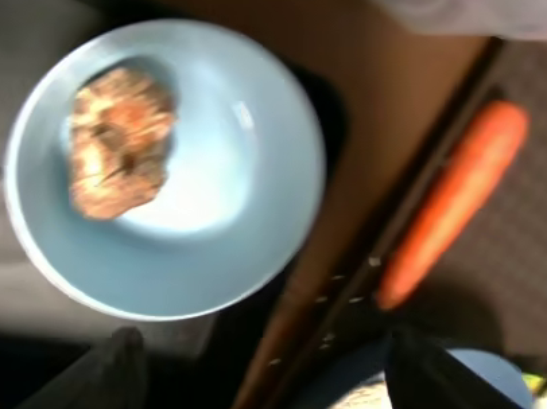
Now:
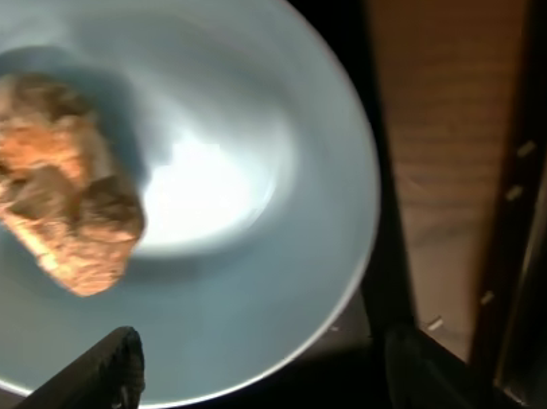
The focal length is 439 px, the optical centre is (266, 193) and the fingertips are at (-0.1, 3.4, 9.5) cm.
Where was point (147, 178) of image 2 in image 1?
[166, 173]
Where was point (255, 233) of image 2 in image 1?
[195, 242]
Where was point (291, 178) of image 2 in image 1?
[231, 221]
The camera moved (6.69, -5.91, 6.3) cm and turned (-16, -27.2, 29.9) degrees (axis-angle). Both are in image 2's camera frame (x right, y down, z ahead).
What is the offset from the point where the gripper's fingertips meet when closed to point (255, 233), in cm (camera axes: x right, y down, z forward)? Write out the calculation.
Same point in image 1: (195, 242)
Lens distortion: small
Corrected for the turn = (195, 242) rotated by (16, 27.2, -29.9) degrees = (403, 95)
Parallax in x = 403 - 255 = 148 px
Pixels from centre = 403 - 266 = 137 px
Depth = (focal length × move right - pixels from centre × move ahead) / parallax = (439 × 6.69 - 137 × 6.3) / 148 = (2936.91 - 863.1) / 148 = 2073.81 / 148 = 14.0 cm
Right of the camera = (x - centre x) × depth / focal length = (255 - 266) × 14.0 / 439 = -0.4 cm
Down from the camera = (y - centre y) × depth / focal length = (233 - 193) × 14.0 / 439 = 1.3 cm
From the fingertips = (right, down, depth) - fingertips = (-0.4, 1.3, 14.0) - (-0.1, 3.4, 9.5) = (-0.3, -2.1, 4.5) cm
Is that point where the fingertips would close? no
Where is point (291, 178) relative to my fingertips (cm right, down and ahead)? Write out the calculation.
Same point in image 1: (231, 221)
Lens distortion: small
Corrected for the turn = (231, 221) rotated by (16, 27.2, -29.9) degrees = (428, 54)
Parallax in x = 428 - 291 = 137 px
Pixels from centre = 428 - 266 = 162 px
Depth = (focal length × move right - pixels from centre × move ahead) / parallax = (439 × 6.69 - 162 × 6.3) / 137 = (2936.91 - 1020.6) / 137 = 1916.31 / 137 = 14.0 cm
Right of the camera = (x - centre x) × depth / focal length = (291 - 266) × 14.0 / 439 = 0.8 cm
Down from the camera = (y - centre y) × depth / focal length = (178 - 193) × 14.0 / 439 = -0.5 cm
From the fingertips = (right, down, depth) - fingertips = (0.8, -0.5, 14.0) - (-0.1, 3.4, 9.5) = (0.9, -3.9, 4.5) cm
Is that point where the fingertips would close? no
